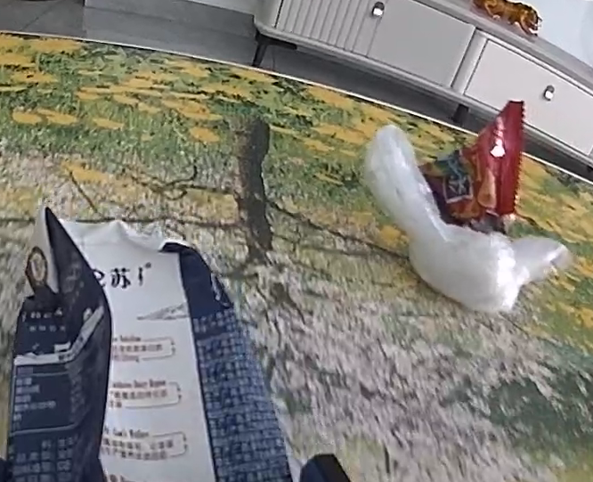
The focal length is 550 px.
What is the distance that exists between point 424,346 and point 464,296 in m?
0.034

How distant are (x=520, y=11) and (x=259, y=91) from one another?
167.9cm

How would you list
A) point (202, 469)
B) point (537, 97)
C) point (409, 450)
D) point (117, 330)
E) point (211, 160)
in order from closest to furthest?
point (202, 469) → point (117, 330) → point (409, 450) → point (211, 160) → point (537, 97)

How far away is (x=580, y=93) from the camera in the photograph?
5.387 ft

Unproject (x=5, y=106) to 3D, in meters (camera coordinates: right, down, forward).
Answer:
(-0.144, -0.074, 0.248)

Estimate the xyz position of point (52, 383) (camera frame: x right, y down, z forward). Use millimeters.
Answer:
(-55, 32, 111)

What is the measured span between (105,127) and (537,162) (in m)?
0.352

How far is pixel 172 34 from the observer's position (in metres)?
1.675

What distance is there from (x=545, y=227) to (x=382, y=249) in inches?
6.22

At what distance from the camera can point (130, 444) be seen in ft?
0.358

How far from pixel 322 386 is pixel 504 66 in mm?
1698

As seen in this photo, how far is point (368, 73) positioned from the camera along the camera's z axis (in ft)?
6.161

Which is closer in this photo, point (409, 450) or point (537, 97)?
point (409, 450)

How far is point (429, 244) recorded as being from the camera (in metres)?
0.224

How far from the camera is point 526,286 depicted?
0.272 metres

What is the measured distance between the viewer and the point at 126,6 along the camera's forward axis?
1.753 meters

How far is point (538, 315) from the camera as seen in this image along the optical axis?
10.05 inches

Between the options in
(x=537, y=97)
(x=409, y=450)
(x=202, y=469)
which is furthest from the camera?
(x=537, y=97)

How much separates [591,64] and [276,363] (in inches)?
87.17

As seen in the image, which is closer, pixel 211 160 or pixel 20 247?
pixel 20 247

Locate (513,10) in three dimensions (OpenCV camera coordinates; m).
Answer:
(0.770, -0.781, 1.640)

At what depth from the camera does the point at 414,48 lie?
62.43 inches

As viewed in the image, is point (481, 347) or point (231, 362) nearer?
point (231, 362)
